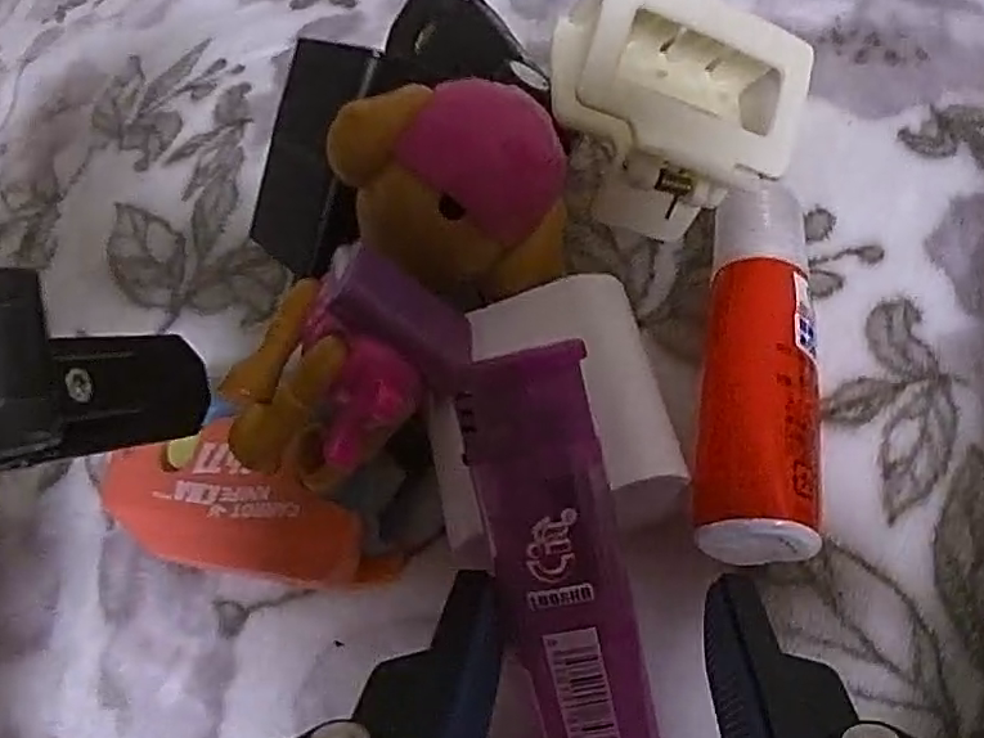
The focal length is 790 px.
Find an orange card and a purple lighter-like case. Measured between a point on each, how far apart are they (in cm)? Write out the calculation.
Orange card: at (223, 509), depth ≈ 14.0 cm
Purple lighter-like case: at (576, 586), depth ≈ 11.2 cm
Difference in the image plane ≈ 7.0 cm
Depth difference = 14.0 - 11.2 = 2.8 cm
Total distance = sqrt(difference in the image plane^2 + depth difference^2) = sqrt(7.0^2 + 2.8^2) = 7.5 cm
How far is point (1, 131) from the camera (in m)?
0.27
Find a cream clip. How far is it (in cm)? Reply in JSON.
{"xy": [686, 79], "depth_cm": 15.6}
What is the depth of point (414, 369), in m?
0.12
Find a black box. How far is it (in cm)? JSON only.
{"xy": [306, 149], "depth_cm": 15.5}
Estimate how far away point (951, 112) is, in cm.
16.9
